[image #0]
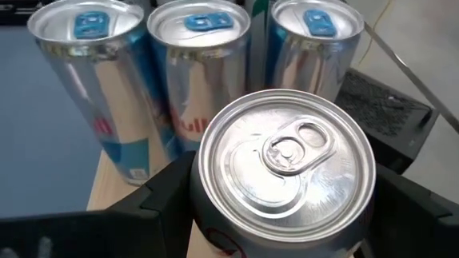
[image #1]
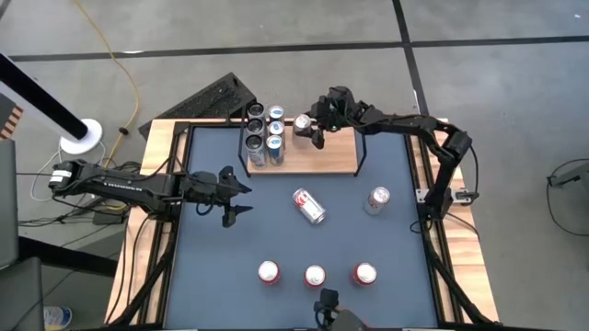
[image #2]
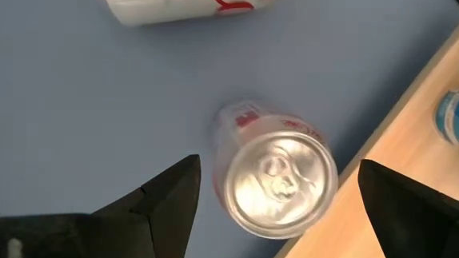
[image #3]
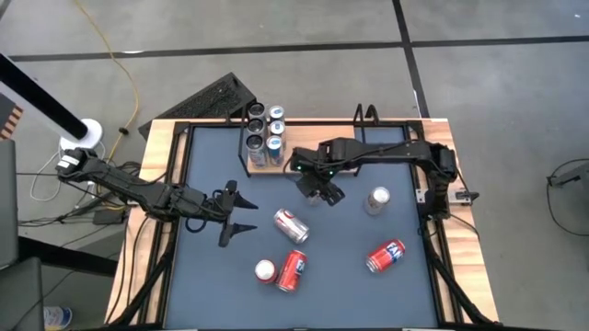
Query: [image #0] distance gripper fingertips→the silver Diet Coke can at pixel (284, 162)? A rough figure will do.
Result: 0.03 m.
